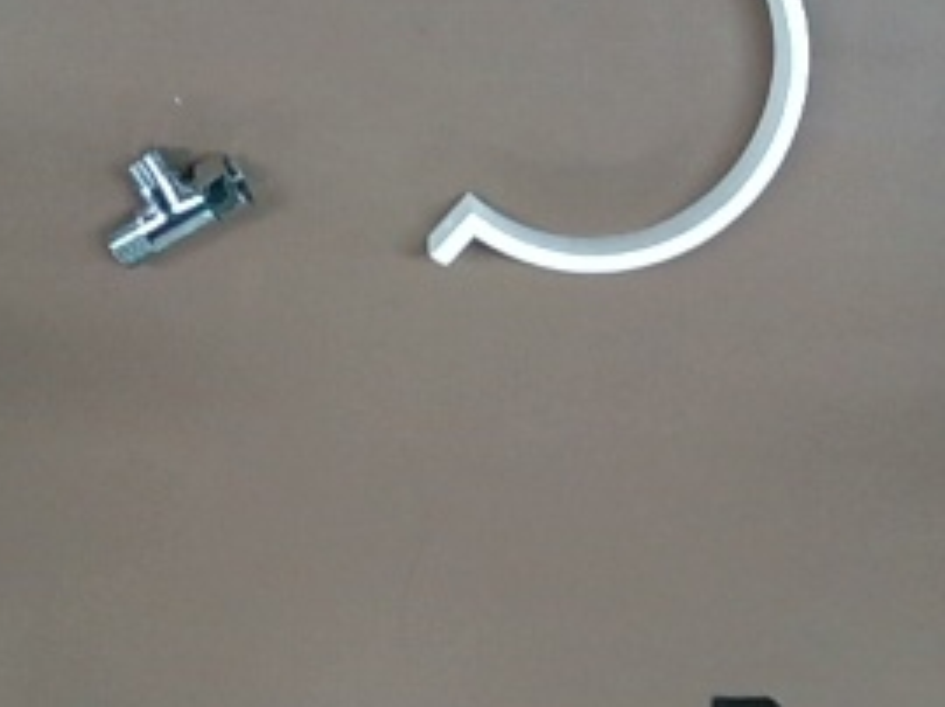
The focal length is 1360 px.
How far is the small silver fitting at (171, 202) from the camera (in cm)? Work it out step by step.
Physical size ≈ 3.5 cm
Opposite edges: (145, 152), (187, 232)
Size in pixels = √((187 − 145)² + (232 − 152)²) = 90 px
Distance from the camera = focal length × physical size ÷ size in pixels = 1360 × 3.5 ÷ 90 = 52.9 cm
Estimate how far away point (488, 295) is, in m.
0.56
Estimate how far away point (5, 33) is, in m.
0.53
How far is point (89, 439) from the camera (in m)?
0.56
